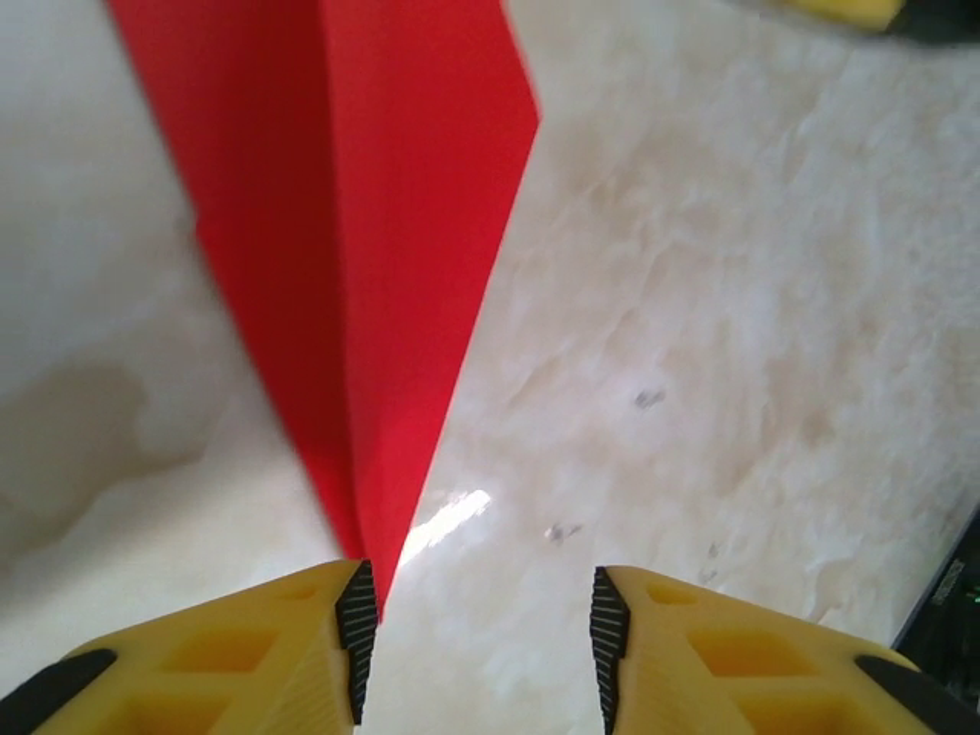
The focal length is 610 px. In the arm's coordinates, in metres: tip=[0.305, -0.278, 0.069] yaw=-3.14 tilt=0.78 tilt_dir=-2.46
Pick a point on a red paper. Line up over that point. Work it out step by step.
Red paper: pixel (348, 137)
Where the gripper would land: (340, 523)
Gap right in the image ~ 0.000 m
Gap up in the image ~ 0.087 m
Image right, in the arm's axes = (cos(yaw), sin(yaw)) = (cos(-3.14), sin(-3.14)) = (-1.000, -0.002)
Image up, in the arm's axes = (-sin(yaw), cos(yaw)) = (0.002, -1.000)
Move = gap right * image right + gap up * image up = 0.000 * (-1.000, -0.002) + 0.087 * (0.002, -1.000) = (0.000, -0.087) m
Target = tip + move = (0.305, -0.278) + (0.000, -0.087) = (0.305, -0.365) m
Distance to move = sqrt(0.000**2 + (-0.087)**2) = 0.087 m
Lined up before the move (within 0.02 m)? 0.087 >= 0.02, so no
